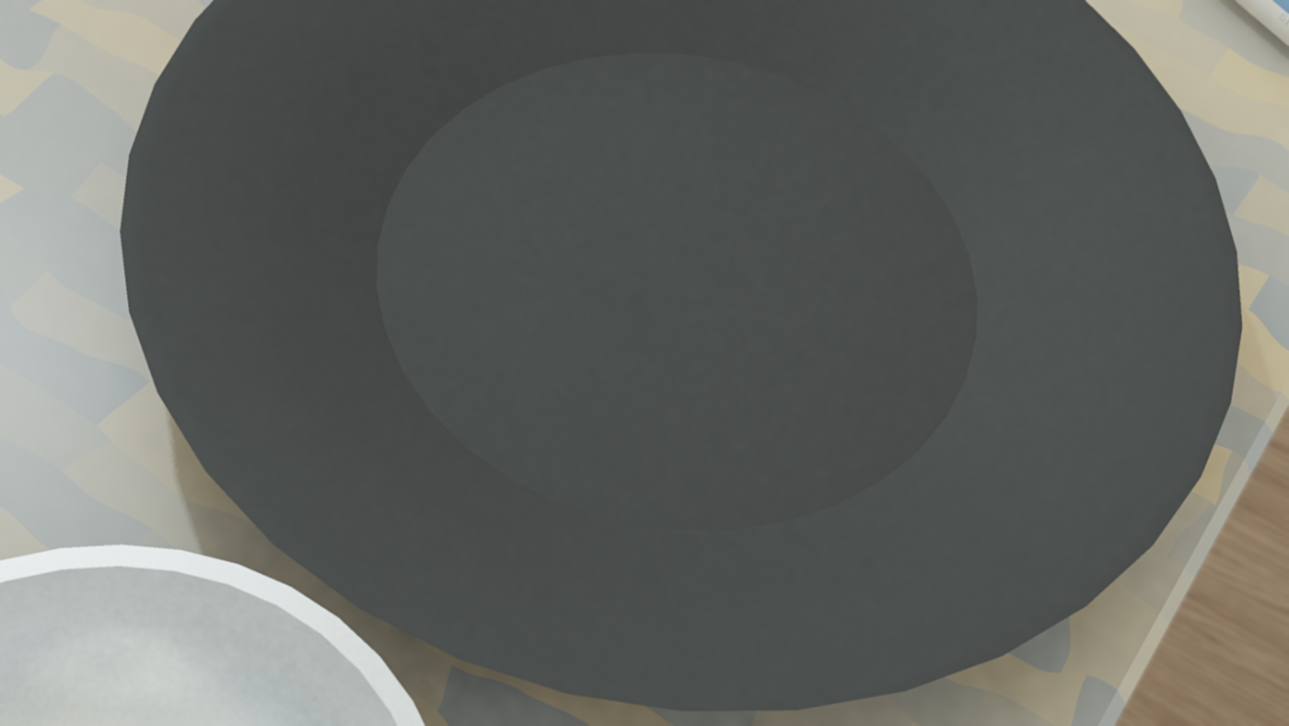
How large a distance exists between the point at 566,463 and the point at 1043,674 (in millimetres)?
74

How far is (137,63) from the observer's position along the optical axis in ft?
1.111

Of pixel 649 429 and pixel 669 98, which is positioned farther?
pixel 669 98

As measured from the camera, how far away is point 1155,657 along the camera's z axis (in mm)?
1131

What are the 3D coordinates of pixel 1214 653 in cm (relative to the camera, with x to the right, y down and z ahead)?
(31.9, 16.2, 113.6)

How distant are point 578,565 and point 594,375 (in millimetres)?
37

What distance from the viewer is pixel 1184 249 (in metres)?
0.313

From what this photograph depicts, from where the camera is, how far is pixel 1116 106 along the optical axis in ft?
1.083

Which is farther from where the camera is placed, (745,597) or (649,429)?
(649,429)

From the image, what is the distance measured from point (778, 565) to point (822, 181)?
7.6cm

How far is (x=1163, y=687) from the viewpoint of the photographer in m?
1.121

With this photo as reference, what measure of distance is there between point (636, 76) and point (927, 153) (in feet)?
0.165

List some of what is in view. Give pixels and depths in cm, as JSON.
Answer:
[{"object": "plate", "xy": [687, 324], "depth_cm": 31.3}]

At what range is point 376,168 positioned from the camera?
32.3 centimetres

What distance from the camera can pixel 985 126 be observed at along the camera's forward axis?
0.336m

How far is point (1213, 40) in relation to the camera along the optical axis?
1.205 ft

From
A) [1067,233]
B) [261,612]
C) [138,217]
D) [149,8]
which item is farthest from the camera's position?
[149,8]

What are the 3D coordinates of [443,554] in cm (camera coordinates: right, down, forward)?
(-2.7, 2.6, 27.3)
